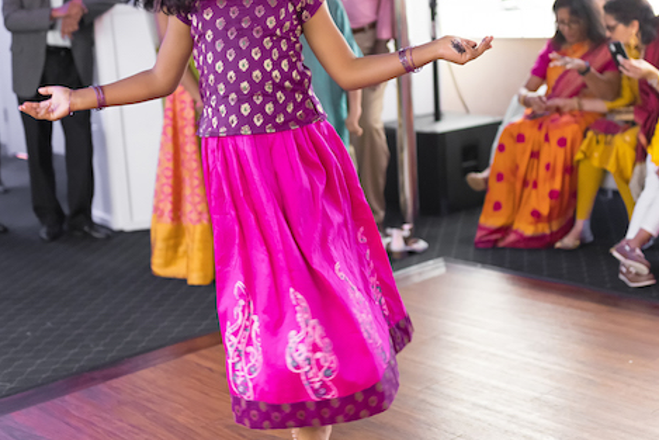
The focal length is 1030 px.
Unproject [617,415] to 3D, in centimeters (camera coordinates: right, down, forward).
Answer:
(78, 53, 283)

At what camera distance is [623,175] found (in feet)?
14.5

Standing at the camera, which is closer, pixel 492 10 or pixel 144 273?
pixel 144 273

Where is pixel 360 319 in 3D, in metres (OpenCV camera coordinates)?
(0.07, 0.23, 2.39)

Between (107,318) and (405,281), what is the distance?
1.18 m

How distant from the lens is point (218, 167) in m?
2.48

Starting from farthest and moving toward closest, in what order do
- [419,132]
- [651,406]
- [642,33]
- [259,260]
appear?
[419,132] > [642,33] > [651,406] > [259,260]

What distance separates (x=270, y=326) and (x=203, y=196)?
1.91m

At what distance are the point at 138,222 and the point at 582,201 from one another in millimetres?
2261

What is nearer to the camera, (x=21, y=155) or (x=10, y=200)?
(x=10, y=200)

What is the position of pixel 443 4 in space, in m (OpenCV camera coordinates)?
(0.75, -1.42, 6.80)

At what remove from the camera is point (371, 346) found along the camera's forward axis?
2392mm

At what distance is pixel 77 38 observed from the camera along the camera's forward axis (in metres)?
5.01

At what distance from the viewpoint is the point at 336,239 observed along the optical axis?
8.10 feet

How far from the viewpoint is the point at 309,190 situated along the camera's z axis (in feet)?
7.99

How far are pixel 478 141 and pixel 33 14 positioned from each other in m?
2.36

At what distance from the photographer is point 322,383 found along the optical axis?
2.36 meters

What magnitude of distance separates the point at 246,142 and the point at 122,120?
2926 mm

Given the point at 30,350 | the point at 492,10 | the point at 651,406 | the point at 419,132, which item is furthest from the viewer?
the point at 492,10

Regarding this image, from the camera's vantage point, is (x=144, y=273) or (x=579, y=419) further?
(x=144, y=273)

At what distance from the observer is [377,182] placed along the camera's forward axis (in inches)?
195

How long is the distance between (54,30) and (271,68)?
2.94 meters

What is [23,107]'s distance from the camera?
7.82 feet
